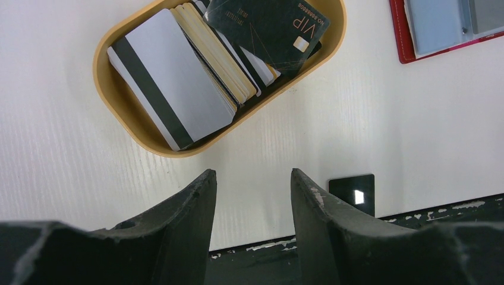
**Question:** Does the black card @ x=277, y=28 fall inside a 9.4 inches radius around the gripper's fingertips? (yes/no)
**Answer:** yes

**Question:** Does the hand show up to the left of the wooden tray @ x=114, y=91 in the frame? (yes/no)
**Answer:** no

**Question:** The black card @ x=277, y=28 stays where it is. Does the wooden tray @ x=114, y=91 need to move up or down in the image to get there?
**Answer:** up

